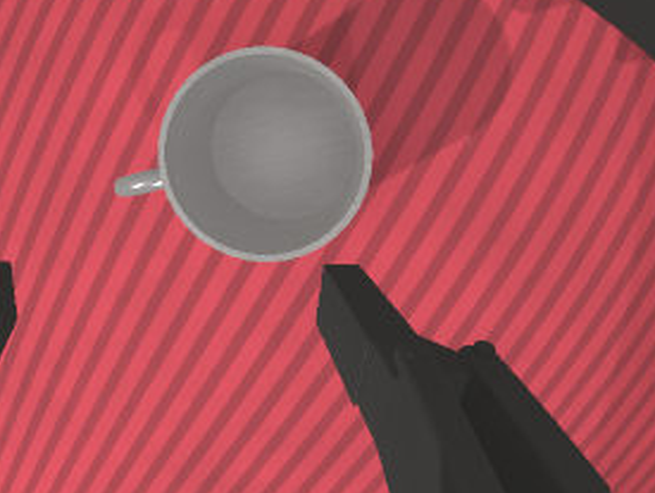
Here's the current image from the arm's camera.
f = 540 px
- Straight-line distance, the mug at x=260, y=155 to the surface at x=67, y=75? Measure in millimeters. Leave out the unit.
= 133
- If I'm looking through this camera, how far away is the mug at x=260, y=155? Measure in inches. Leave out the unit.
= 11.9
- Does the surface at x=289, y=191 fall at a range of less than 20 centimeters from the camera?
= No
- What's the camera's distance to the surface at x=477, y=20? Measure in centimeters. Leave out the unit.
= 28.8
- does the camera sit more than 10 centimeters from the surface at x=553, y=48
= Yes
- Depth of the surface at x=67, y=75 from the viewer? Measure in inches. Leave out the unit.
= 11.6
